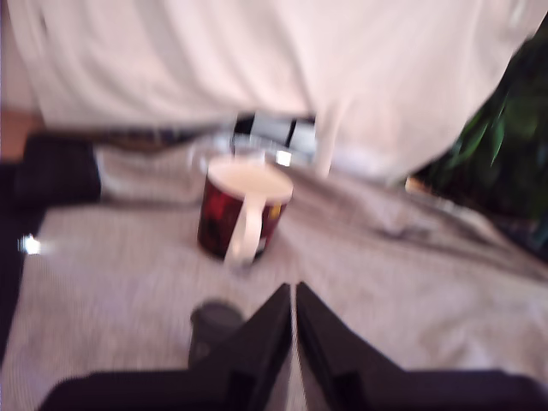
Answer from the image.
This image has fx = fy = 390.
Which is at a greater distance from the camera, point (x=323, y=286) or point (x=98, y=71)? Comparing how far point (x=323, y=286) and point (x=98, y=71) are from the camera, the farther is point (x=98, y=71).
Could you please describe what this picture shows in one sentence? A blurry view from above a gripper shows a dark red mug with a pale handle and a small dark object on a greyish cloth, with pale fabric behind them and some greenery at the right.
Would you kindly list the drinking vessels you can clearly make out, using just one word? Mug
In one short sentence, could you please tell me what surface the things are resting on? They are resting on a greyish, wrinkled cloth.
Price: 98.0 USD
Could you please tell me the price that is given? 98.0 USD
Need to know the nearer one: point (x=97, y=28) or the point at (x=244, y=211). In this photo, of point (x=97, y=28) and the point at (x=244, y=211), the one closer to the camera is the point at (x=244, y=211).
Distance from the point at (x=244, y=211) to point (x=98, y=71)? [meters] Point (x=98, y=71) and the point at (x=244, y=211) sit about 0.268 meters from each other.
